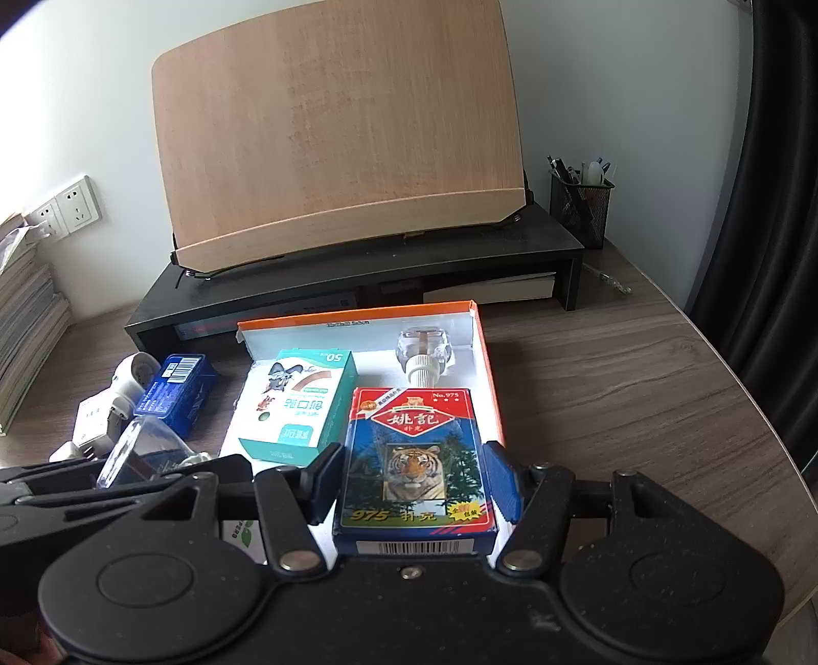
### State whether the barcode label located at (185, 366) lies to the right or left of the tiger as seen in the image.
Left.

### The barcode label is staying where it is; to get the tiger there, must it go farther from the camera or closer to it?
Farther.

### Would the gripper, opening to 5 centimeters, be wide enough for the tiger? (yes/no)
Yes.

